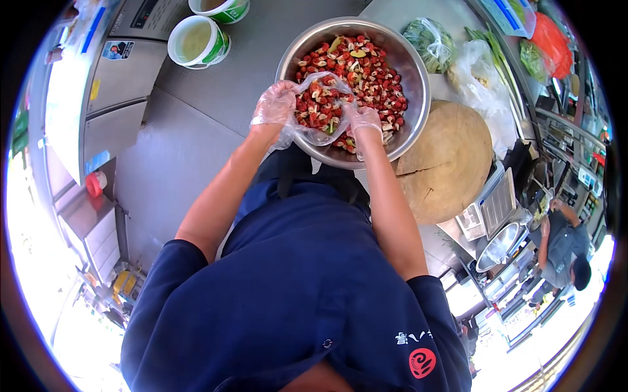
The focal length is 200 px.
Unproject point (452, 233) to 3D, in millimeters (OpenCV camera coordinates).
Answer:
(905, 276, 1051)

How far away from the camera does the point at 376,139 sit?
386mm

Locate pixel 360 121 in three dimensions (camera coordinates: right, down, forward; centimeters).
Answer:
(10.2, -14.9, 40.8)

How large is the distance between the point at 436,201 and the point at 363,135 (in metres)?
0.38

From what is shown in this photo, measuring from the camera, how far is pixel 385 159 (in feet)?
1.23

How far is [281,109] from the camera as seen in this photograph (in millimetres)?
342

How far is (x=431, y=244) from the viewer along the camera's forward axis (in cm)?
192.9

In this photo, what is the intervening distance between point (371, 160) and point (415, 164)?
0.695 feet

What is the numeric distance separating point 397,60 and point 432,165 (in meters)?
0.32

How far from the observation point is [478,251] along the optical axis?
81.1cm

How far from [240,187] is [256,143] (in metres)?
0.08

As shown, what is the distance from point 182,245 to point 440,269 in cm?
260.8

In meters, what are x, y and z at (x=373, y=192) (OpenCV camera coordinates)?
(0.120, 0.005, 0.383)

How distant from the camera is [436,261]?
6.223 ft

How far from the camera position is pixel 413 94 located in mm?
469

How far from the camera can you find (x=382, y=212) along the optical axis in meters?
0.36

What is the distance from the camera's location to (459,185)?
54.9 centimetres
